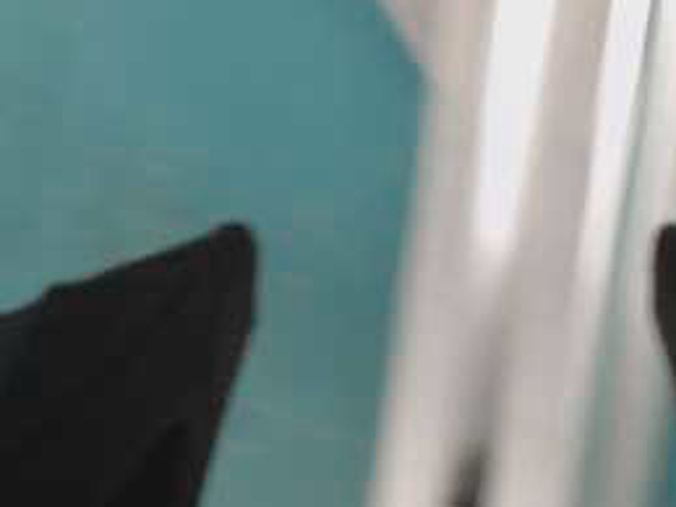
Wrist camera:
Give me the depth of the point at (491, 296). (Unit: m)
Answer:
0.231 m
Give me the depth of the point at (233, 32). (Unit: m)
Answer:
0.296 m
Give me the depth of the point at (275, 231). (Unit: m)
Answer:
0.290 m
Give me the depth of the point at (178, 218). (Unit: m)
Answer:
0.304 m
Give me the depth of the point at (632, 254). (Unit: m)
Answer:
0.228 m
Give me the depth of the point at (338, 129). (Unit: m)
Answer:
0.282 m
